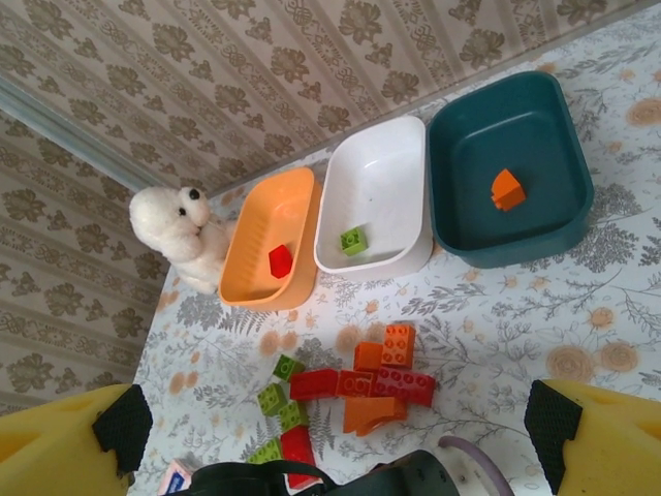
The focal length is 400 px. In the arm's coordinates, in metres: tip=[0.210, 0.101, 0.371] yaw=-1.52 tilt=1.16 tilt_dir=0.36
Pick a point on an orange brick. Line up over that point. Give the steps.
Orange brick: pixel (507, 188)
Where the gripper would land: (582, 493)
Offset right in the picture ≈ 0.028 m (measured parallel to the ground, though from here the point appears left of the landing spot)
Offset up in the picture ≈ 0.302 m
Picture right, in the arm's axes = (cos(yaw), sin(yaw)) = (cos(-1.52), sin(-1.52)) = (0.051, -0.999)
Picture up, in the arm's axes = (-sin(yaw), cos(yaw)) = (0.999, 0.051)
Move = offset right × picture right + offset up × picture up = 0.028 × (0.051, -0.999) + 0.302 × (0.999, 0.051) = (0.303, -0.013) m
Goal = tip + move = (0.210, 0.101) + (0.303, -0.013) = (0.513, 0.088) m
Length of the move = √(0.303² + (-0.013)²) = 0.303 m
Lined up before moving (within 0.02 m)? 0.303 ≥ 0.02, so no
